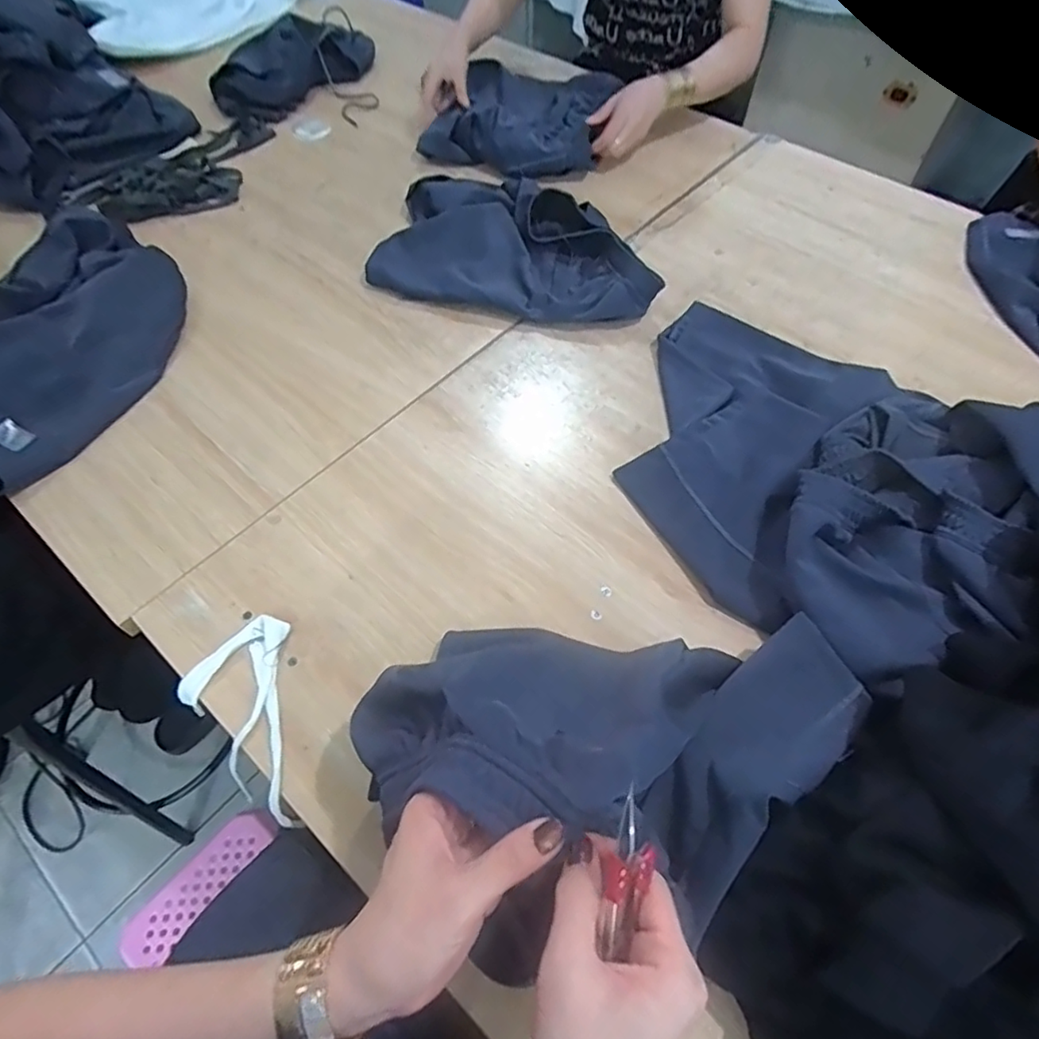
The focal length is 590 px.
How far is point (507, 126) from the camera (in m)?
0.95
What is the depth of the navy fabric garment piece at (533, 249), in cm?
81.6
